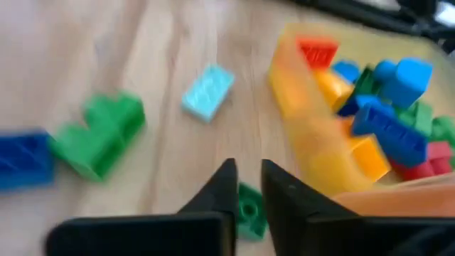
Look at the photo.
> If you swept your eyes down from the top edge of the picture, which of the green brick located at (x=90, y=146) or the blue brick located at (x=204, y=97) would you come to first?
The blue brick
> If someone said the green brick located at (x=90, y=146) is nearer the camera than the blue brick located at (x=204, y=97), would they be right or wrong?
Right
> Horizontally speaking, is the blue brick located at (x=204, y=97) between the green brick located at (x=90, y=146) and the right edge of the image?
Yes
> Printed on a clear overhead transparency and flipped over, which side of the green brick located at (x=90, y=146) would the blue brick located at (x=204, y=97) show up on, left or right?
Left
